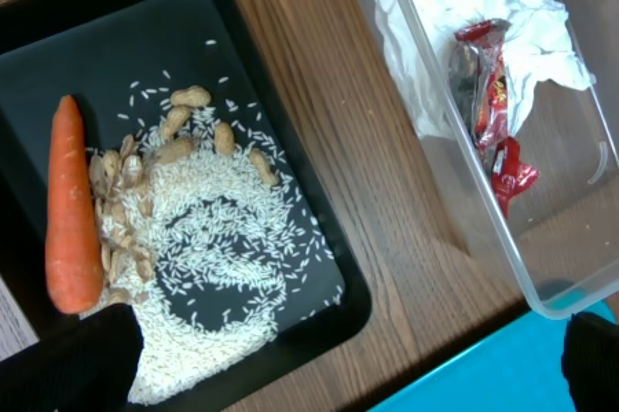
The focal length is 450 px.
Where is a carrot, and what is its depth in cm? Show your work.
Position in the image: (74, 273)
Edges: (74, 102), (74, 312)
Apparent size = 312 - 102 = 210 px
Physical size ≈ 13.1 cm
Depth = focal length · physical size / apparent size = 450 · 13.1 / 210 = 28.1 cm
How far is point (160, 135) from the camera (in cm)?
29.7
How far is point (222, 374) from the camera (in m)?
0.315
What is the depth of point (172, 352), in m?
0.307
